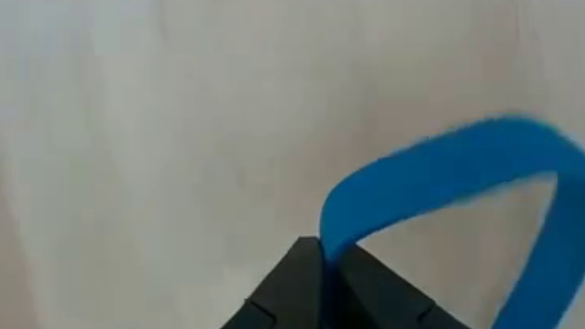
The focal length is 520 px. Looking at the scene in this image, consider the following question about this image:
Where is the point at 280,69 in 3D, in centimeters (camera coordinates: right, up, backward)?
(-0.4, 3.1, -17.1)

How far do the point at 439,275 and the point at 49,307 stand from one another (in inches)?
5.71

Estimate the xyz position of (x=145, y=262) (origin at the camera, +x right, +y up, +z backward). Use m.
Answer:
(-0.054, -0.036, -0.187)

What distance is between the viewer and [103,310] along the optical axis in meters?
0.19

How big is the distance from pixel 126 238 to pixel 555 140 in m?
0.15

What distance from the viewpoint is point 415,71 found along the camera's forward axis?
0.16 m

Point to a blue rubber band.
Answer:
[516, 219]

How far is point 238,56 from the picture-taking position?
17.2cm

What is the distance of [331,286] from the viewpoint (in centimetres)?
8.8

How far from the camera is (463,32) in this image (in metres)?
0.16

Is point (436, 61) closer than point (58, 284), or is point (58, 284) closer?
point (436, 61)

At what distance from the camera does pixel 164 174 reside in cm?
18.2

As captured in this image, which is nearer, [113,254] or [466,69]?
[466,69]

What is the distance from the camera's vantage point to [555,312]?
6.58 inches

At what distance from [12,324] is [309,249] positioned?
6.28 inches

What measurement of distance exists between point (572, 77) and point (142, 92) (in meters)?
0.14

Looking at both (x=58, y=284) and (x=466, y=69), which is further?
(x=58, y=284)

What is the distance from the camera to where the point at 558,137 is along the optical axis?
0.520 ft
